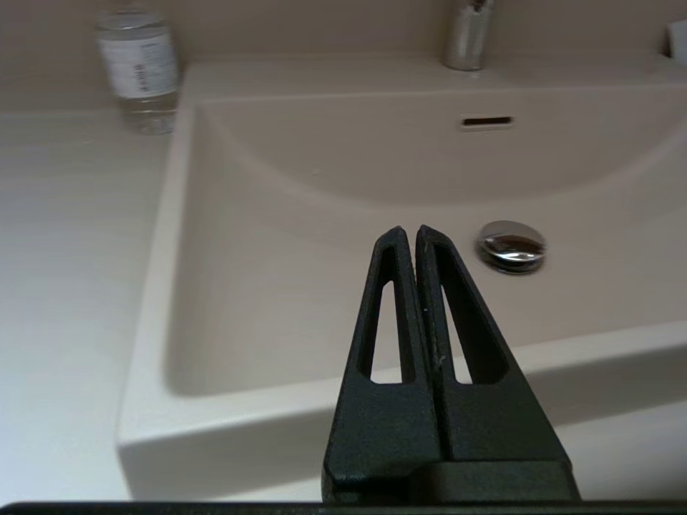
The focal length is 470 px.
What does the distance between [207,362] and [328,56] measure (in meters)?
0.422

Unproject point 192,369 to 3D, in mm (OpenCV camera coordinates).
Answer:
(-75, 56, 236)

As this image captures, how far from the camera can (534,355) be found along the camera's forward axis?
0.218m

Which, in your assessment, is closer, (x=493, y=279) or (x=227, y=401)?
(x=227, y=401)

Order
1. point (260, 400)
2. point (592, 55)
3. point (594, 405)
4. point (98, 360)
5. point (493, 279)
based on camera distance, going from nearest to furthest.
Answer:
point (260, 400)
point (594, 405)
point (98, 360)
point (493, 279)
point (592, 55)

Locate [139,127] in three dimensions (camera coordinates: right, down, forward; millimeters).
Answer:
(-215, -138, 506)

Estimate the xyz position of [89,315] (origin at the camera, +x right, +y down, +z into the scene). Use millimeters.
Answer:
(-170, 39, 320)

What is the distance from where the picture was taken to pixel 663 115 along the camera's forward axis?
524 mm

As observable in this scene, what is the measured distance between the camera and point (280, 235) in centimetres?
42.7

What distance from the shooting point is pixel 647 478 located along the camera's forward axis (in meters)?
0.231

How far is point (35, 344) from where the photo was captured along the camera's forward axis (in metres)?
0.303

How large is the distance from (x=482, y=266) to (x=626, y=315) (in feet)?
0.447

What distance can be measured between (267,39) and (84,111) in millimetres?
221

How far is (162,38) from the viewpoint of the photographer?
47.0 centimetres

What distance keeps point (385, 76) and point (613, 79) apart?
10.69 inches

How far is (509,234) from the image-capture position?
48.0 centimetres

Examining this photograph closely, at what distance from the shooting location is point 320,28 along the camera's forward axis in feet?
1.743

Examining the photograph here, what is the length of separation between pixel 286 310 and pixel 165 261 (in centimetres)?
9.9

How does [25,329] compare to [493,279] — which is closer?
[25,329]

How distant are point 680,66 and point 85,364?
716mm

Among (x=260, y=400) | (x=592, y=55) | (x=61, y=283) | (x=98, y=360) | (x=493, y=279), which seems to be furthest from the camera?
(x=592, y=55)

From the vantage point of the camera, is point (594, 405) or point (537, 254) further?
point (537, 254)

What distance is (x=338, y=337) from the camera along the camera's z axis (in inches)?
13.19
